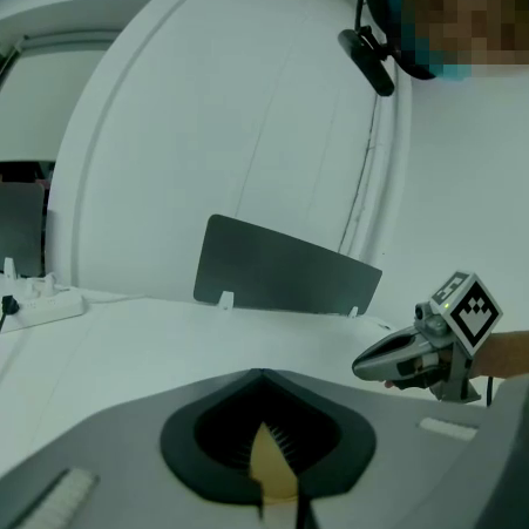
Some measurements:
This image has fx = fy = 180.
The width of the dark divider panel is 241 mm.
